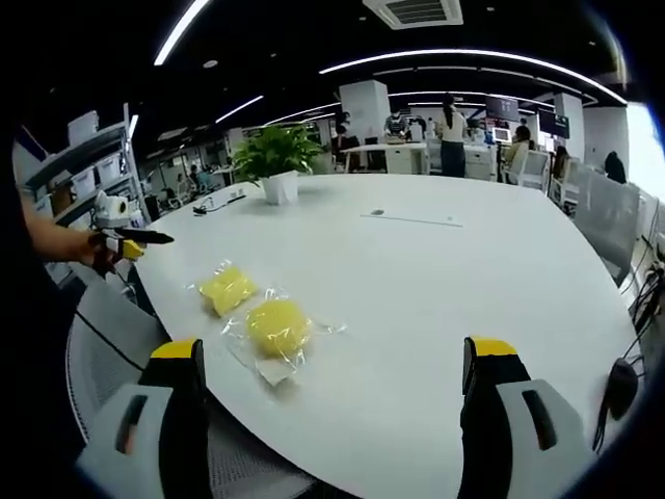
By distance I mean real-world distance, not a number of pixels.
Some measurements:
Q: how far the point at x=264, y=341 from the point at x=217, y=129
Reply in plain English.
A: A straight line from the point at x=264, y=341 to the point at x=217, y=129 would be 694 cm long.
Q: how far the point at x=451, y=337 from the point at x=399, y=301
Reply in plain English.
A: A straight line from the point at x=451, y=337 to the point at x=399, y=301 would be 10 cm long.
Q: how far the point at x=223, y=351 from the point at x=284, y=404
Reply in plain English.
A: A straight line from the point at x=223, y=351 to the point at x=284, y=404 would be 13 cm long.
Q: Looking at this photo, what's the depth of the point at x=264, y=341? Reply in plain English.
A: Along the camera's viewing axis, the point at x=264, y=341 is 24 cm out.
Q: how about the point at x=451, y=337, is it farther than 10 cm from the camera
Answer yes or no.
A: Yes.
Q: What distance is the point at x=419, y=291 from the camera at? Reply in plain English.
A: The point at x=419, y=291 appears at a camera distance of 32 cm.
